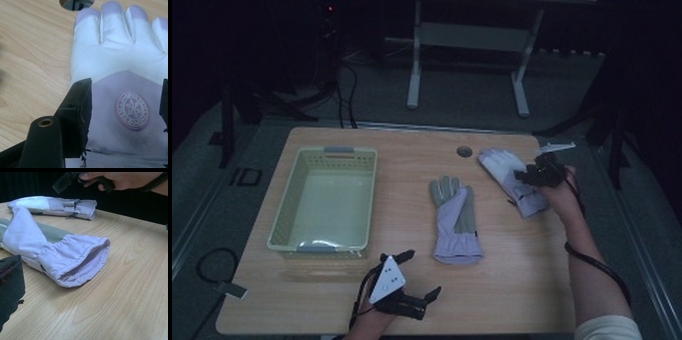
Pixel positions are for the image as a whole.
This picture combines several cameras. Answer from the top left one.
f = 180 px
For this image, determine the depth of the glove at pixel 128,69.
Somewhere near 14.4cm.

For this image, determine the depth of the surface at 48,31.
Somewhere near 22.7cm.

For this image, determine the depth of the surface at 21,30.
Somewhere near 23.4cm.

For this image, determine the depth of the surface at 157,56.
Somewhere near 15.2cm.

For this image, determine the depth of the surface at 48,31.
Somewhere near 22.8cm.

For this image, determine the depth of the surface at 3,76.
Somewhere near 20.3cm.

